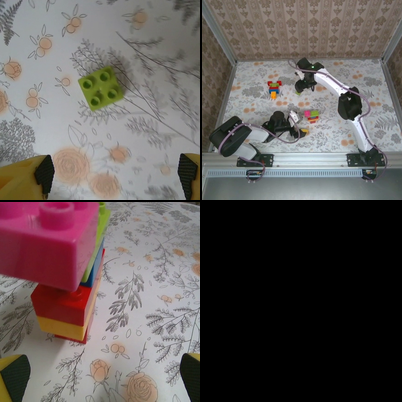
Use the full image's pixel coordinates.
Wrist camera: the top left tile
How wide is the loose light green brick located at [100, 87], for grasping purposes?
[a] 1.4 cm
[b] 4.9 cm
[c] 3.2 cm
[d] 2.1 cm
[c] 3.2 cm
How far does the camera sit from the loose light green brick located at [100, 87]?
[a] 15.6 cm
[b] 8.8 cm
[a] 15.6 cm
